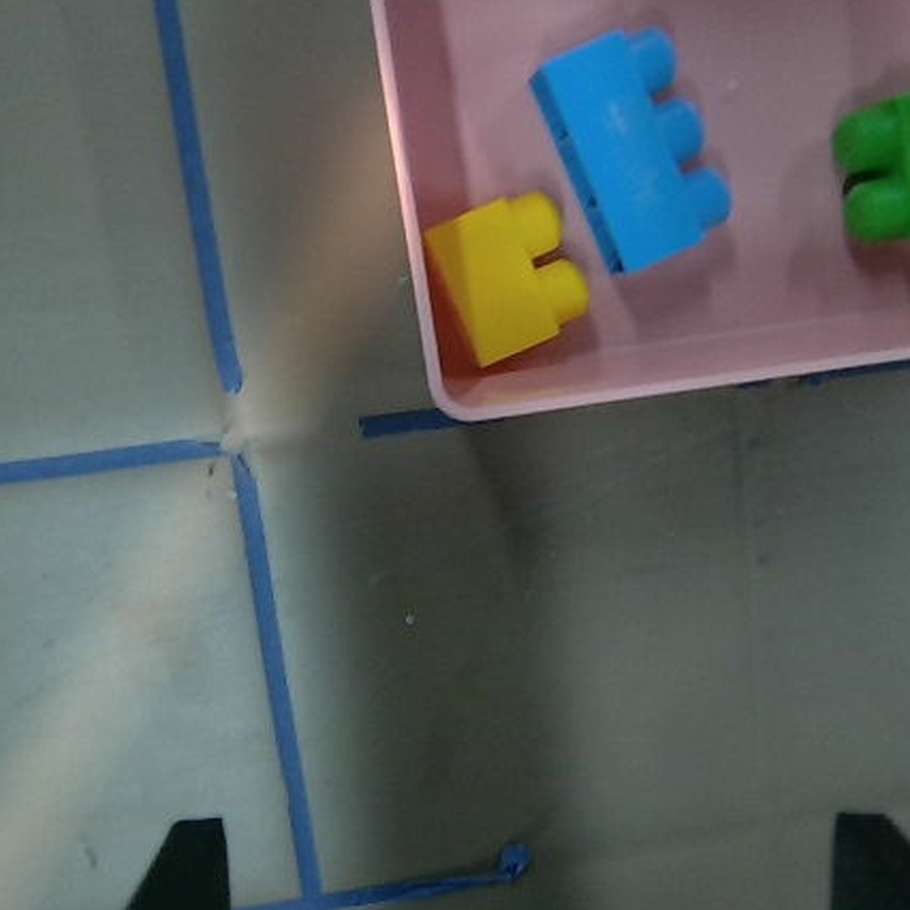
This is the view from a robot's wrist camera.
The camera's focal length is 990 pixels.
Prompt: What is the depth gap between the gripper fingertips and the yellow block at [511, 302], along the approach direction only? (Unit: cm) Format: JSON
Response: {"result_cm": 27.4}

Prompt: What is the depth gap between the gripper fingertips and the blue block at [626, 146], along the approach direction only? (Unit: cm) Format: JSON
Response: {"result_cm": 27.5}

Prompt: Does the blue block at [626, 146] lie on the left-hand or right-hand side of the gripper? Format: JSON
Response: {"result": "right"}

